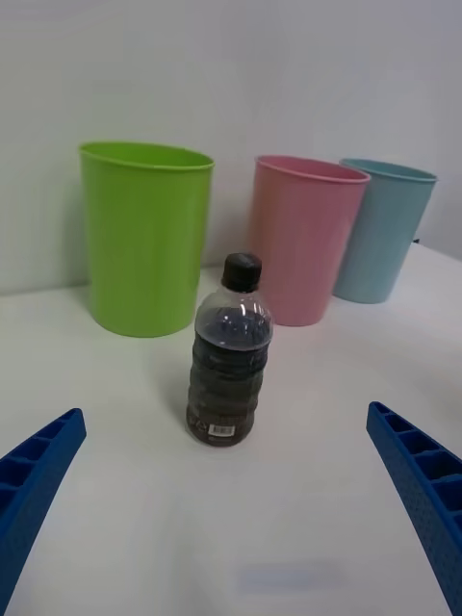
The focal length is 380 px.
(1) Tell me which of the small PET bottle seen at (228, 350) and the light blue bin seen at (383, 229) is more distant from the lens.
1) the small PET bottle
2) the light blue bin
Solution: 2
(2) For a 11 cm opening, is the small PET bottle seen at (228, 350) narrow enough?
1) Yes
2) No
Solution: 1
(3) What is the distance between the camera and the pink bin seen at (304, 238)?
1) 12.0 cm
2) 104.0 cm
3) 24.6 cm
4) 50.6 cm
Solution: 4
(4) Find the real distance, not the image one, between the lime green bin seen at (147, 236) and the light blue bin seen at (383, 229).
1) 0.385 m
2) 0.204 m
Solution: 1
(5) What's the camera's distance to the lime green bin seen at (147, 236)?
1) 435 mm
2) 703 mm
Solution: 1
